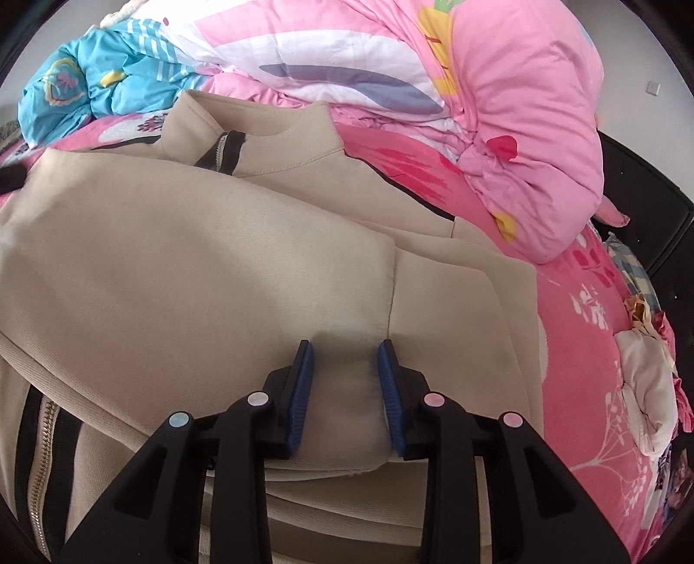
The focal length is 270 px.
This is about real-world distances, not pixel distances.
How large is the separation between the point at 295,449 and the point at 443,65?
0.437 m

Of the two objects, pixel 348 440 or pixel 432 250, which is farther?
pixel 432 250

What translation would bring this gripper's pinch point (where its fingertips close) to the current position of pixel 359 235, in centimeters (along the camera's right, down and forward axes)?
(0.7, -6.4, 1.4)

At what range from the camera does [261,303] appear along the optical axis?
12.1cm

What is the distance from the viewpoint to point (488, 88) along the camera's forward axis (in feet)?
0.765

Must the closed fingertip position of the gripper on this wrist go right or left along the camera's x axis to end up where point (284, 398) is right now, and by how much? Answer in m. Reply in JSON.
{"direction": "left", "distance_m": 0.021}

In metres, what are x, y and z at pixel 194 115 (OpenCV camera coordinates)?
(-0.133, -0.152, 0.174)

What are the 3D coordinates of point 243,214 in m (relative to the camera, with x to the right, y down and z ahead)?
(-0.056, -0.039, 0.137)

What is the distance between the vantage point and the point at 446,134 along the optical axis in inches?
14.50

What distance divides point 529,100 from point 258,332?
0.363m

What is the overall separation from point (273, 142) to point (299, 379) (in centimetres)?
20.9

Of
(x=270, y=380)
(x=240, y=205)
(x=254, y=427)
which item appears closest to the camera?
(x=254, y=427)

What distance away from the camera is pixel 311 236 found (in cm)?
13.8

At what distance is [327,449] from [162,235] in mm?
136

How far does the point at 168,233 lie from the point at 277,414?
0.116 m

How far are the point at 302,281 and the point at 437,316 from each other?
2.75 inches

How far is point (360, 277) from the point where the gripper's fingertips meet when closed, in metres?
0.042

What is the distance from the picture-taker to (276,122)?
22.2 centimetres

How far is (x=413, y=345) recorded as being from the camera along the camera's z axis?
12.0 centimetres

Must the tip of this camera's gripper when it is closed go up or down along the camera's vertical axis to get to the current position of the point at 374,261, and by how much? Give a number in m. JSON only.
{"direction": "up", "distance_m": 0.049}

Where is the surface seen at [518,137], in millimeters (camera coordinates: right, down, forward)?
(219, -187, 245)

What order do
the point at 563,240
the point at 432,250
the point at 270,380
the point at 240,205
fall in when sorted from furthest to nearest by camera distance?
the point at 563,240 → the point at 432,250 → the point at 240,205 → the point at 270,380

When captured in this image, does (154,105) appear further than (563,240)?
Yes

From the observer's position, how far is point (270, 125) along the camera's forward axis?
22.0 cm

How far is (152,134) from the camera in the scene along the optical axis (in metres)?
0.234

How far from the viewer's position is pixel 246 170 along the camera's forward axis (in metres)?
0.190
